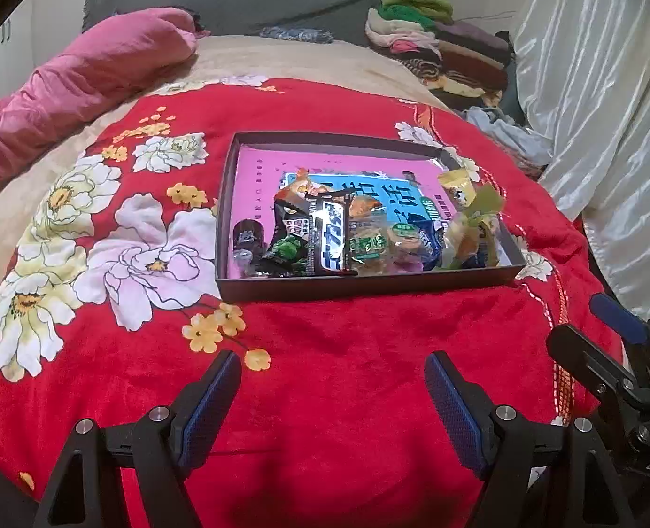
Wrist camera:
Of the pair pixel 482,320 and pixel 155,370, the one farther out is pixel 482,320.
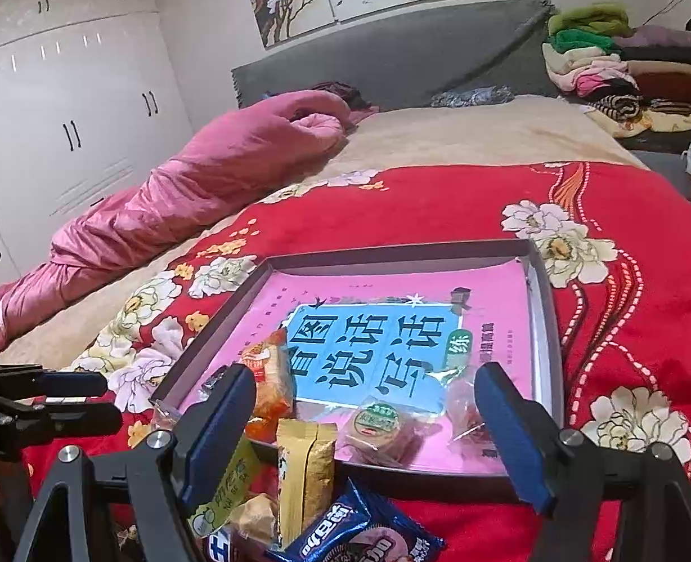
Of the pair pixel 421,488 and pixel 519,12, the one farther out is pixel 519,12.
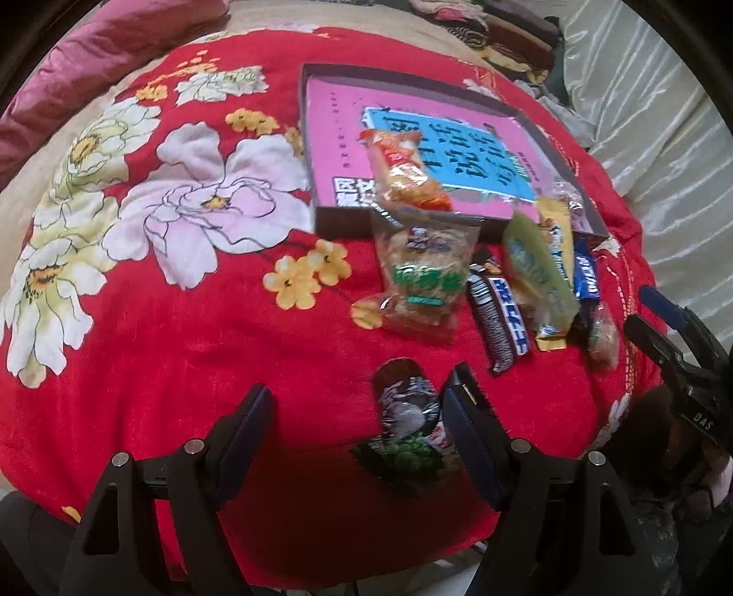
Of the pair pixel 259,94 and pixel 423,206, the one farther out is pixel 259,94.
